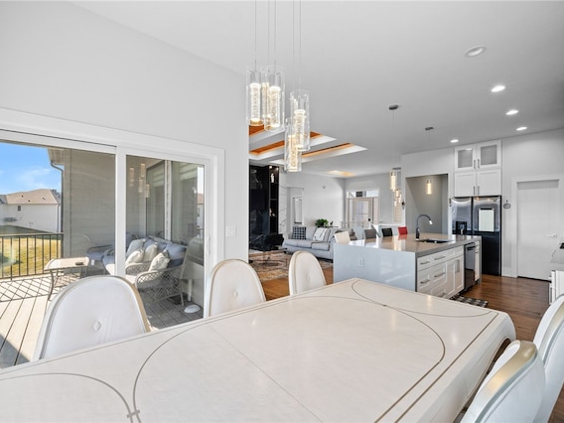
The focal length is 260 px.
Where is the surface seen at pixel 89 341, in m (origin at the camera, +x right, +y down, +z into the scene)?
(-0.90, 0.60, 1.23)

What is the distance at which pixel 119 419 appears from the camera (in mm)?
685

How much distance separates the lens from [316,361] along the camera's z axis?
95 centimetres

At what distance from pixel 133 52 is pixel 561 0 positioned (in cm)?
325

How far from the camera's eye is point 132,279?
7.77 ft

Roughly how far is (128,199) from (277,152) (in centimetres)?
530

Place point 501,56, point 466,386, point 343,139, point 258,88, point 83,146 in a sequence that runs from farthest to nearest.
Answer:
point 343,139, point 501,56, point 83,146, point 258,88, point 466,386

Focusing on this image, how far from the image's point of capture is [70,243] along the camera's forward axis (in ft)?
6.72

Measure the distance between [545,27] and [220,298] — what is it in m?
3.31

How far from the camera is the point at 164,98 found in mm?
2364

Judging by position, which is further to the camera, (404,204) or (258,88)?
(404,204)

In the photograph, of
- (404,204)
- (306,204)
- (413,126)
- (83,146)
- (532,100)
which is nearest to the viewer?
(83,146)

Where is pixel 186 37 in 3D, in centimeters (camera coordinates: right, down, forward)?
(-84, -153, 231)

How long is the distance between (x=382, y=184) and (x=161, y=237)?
30.1 feet

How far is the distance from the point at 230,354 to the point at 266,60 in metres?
2.62

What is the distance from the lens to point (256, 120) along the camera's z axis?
5.26 feet

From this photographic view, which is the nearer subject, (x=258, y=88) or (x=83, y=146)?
(x=258, y=88)

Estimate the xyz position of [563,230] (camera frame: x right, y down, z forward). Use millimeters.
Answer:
(4945, 339, 4676)

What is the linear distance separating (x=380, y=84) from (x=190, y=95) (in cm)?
219

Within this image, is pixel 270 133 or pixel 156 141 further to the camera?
pixel 270 133

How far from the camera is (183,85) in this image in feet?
8.21

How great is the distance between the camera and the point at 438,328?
1.23 meters

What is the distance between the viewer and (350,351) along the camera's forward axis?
3.38 feet
